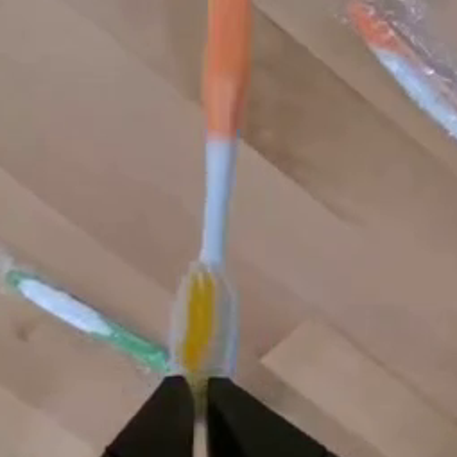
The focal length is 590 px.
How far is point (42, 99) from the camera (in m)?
0.290
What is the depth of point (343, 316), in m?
0.307
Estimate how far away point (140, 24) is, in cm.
25.9
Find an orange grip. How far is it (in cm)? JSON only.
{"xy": [228, 33], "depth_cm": 24.9}
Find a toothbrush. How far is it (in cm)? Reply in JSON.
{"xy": [205, 318], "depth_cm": 11.9}
